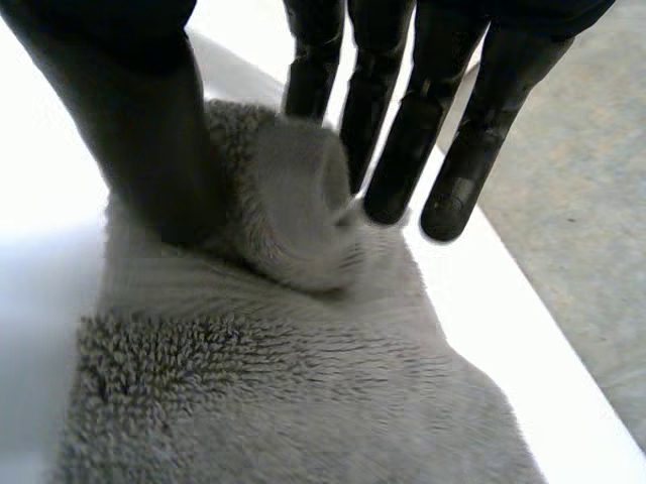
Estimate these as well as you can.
Of the two, the spot at pixel (541, 142) and the spot at pixel (506, 297), which is closest to the camera? the spot at pixel (506, 297)
How far into the scene is the spot at pixel (578, 273), counting from the camera? In cm, please. ~55.9 cm
Need depth of the spot at pixel (607, 297) from the camera. In cm, please. ~52.9 cm
What distance is there between the spot at pixel (578, 273) and the spot at pixel (546, 202)? In cm, please. ~12.1 cm
Please tell me the depth of the spot at pixel (546, 202) as seen from the camera. In cm, please. ~61.4 cm
Estimate how far from the lens the spot at pixel (491, 349) is. In cm, please. ~39.1 cm
depth from camera for the spot at pixel (534, 172)
In cm, please. ~63.9 cm
Measure the straight-line distance from the spot at pixel (491, 349) to the spot at pixel (506, 297). In cm, please. ~13.1 cm
